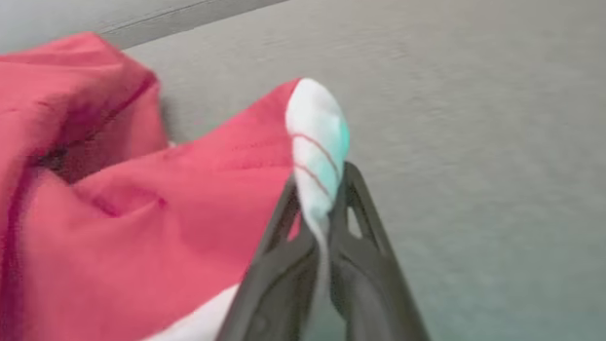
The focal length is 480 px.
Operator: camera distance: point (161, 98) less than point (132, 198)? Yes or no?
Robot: no
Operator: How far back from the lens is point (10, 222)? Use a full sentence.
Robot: As far as I can tell, point (10, 222) is 14.6 cm from the camera.
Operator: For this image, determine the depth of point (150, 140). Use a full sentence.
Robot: The picture puts point (150, 140) at a depth of 21.2 cm.
